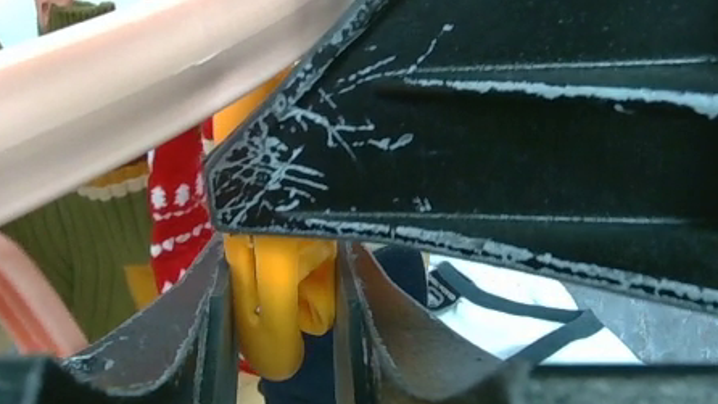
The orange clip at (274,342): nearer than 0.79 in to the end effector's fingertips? No.
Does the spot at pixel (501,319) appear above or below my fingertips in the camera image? Below.
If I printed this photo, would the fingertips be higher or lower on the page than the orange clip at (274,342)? Higher.
